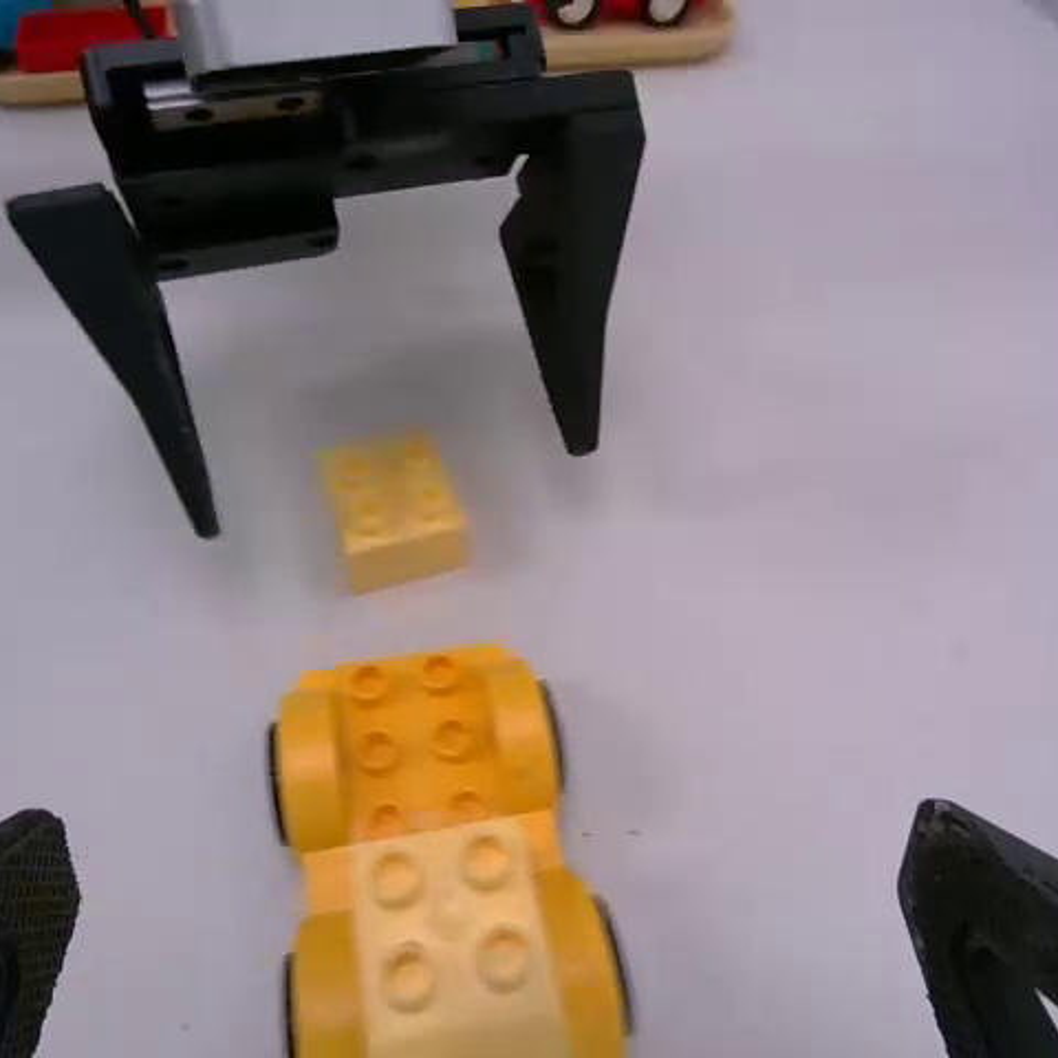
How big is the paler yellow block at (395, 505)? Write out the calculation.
True size ≈ 4.1 cm
Opposite edges: (379, 442), (415, 578)
Size in pixels = sqrt((415 - 379)^2 + (578 - 442)^2) = 141 px
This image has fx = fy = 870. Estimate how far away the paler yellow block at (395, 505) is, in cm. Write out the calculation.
Depth = focal length * true size / size in pixels = 870 * 4.1 / 141 = 25.3 cm
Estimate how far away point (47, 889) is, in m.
0.091
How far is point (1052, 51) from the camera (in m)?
0.466
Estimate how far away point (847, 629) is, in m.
0.233
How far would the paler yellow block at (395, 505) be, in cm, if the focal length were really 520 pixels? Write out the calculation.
Depth = focal length * true size / size in pixels = 520 * 4.1 / 141 = 15.1 cm
